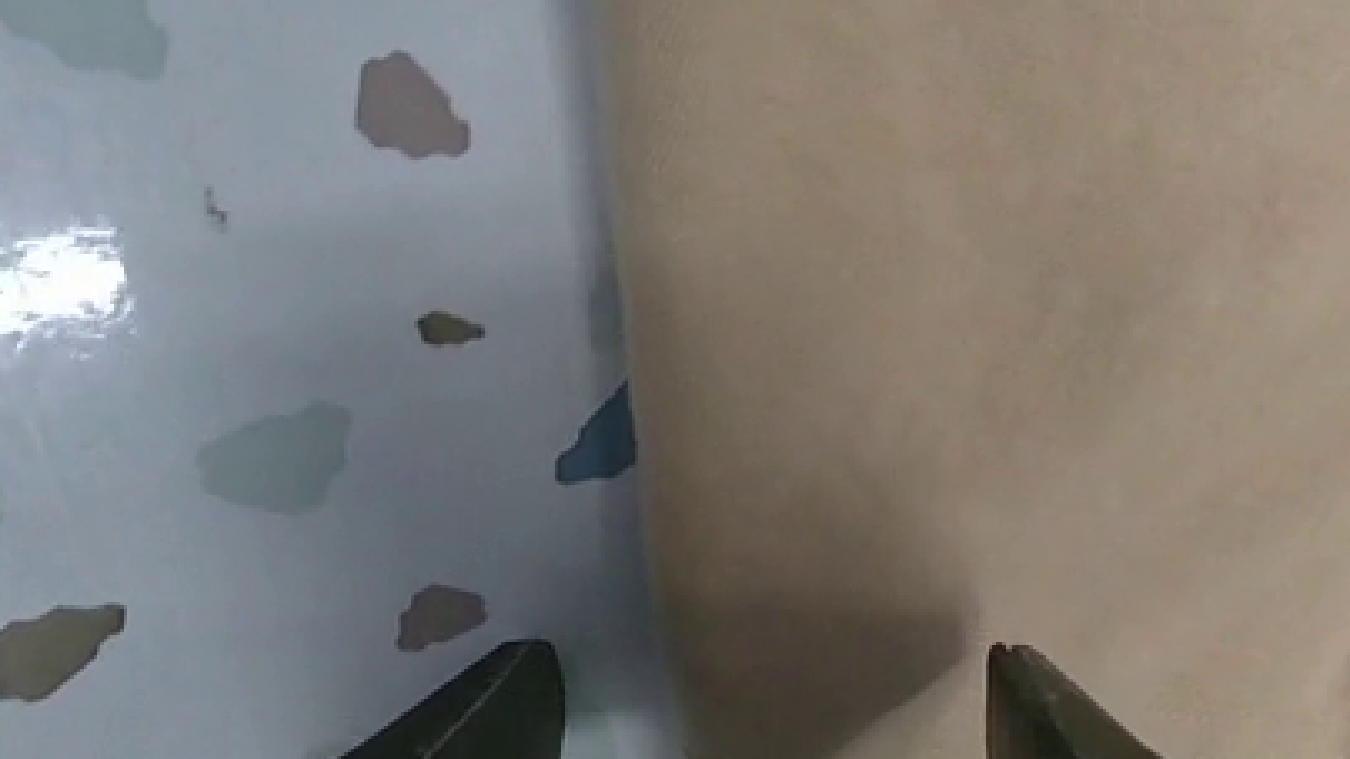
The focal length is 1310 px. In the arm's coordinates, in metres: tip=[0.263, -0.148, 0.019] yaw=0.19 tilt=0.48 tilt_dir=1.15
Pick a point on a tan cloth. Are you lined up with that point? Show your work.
Tan cloth: at (1201, 172)
Going straight down, the gripper lands at: (753, 633)
Offset right in the image: about 0.054 m
Offset up in the image: about 0.051 m
Image right, in the arm's axes = (cos(yaw), sin(yaw)) = (cos(0.19), sin(0.19)) = (0.982, 0.189)
Image up, in the arm's axes = (-sin(yaw), cos(yaw)) = (-0.189, 0.982)
Move = offset right * image right + offset up * image up = 0.054 * (0.982, 0.189) + 0.051 * (-0.189, 0.982) = (0.043, 0.060) m
Target = tip + move = (0.263, -0.148) + (0.043, 0.060) = (0.306, -0.088) m
Distance to move = sqrt(0.043^2 + 0.060^2) = 0.074 m
Lined up (within 0.02 m)? 0.074 >= 0.02, so no
